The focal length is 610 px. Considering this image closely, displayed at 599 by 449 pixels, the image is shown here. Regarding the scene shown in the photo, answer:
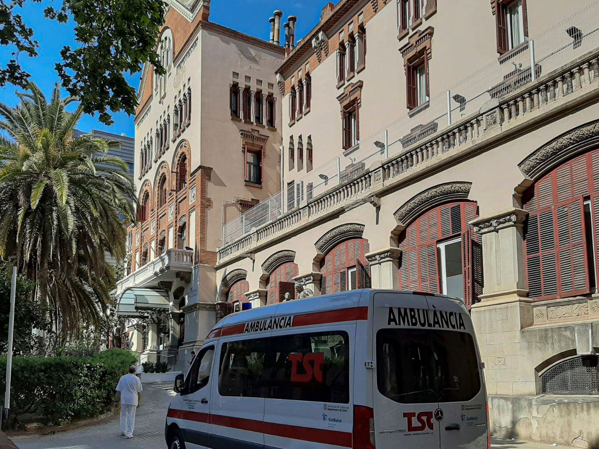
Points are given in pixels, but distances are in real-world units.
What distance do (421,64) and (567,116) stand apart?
9.75m

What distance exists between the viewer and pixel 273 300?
27.0 m

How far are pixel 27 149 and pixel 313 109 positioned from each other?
13.3 meters

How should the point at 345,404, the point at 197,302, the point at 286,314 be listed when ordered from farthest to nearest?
the point at 197,302
the point at 286,314
the point at 345,404

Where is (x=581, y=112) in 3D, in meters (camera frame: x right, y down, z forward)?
(5.97, -2.38, 13.09)

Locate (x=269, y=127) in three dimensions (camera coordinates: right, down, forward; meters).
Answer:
(-1.85, -5.92, 37.28)

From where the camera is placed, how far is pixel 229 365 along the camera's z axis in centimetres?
962

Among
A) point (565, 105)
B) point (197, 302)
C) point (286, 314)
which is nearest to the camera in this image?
point (286, 314)

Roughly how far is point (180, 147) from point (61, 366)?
2355 cm

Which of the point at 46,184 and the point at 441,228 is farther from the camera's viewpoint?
the point at 46,184

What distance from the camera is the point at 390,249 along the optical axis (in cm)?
1873

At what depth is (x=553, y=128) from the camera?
13.8 meters

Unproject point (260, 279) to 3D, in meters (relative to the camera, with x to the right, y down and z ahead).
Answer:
(-1.77, 2.51, 27.86)

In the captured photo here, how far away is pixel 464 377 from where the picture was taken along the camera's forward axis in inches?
301

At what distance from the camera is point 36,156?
2222cm

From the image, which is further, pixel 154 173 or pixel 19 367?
pixel 154 173

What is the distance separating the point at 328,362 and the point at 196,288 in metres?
26.3

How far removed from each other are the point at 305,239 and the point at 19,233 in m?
10.4

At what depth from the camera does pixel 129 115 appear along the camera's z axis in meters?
11.3

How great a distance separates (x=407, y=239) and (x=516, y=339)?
220 inches

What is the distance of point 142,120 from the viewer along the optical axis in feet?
156

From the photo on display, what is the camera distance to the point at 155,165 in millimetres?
43099
